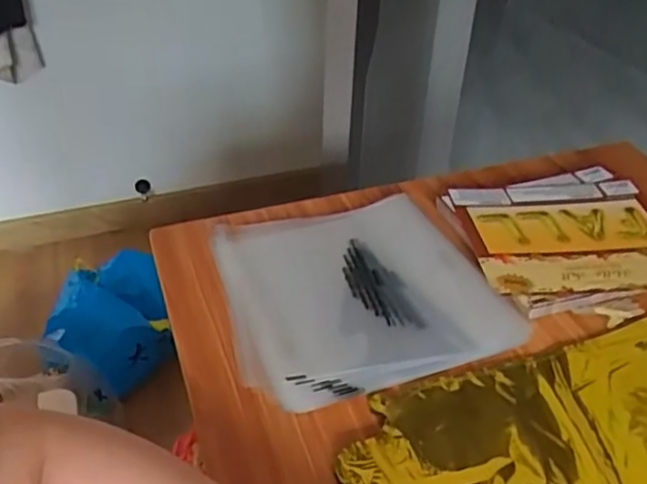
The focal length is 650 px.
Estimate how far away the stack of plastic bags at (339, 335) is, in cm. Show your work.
Edge pixels: (242, 382), (526, 317)
True size ≈ 24.9 cm
Size in the image = √((526 − 242)² + (382 − 317)²) = 291 px
Distance = focal length × true size ÷ size in the image = 650 × 24.9 ÷ 291 = 55.6 cm
